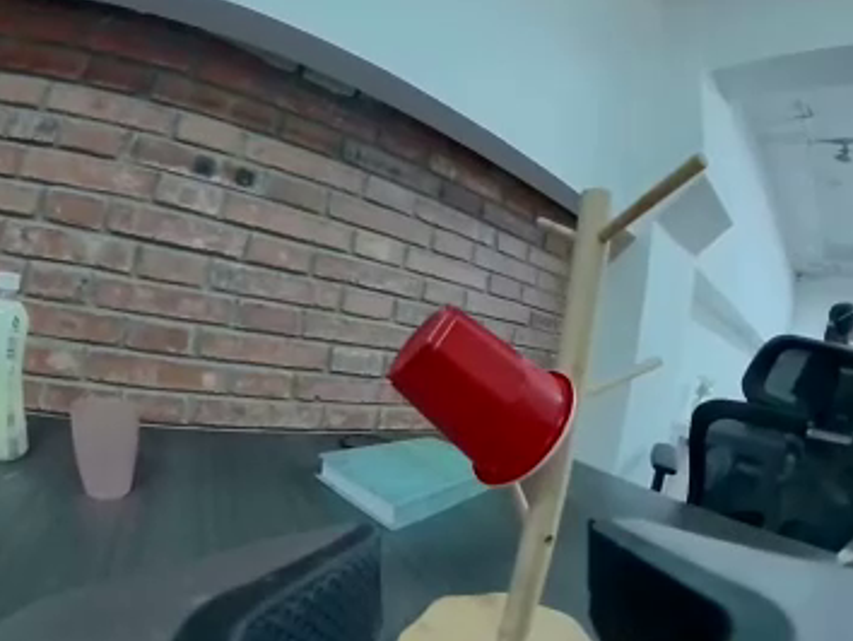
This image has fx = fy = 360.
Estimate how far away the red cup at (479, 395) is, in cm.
17.5
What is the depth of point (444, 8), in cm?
58.5
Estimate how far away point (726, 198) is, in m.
1.121
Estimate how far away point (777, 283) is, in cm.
312.6
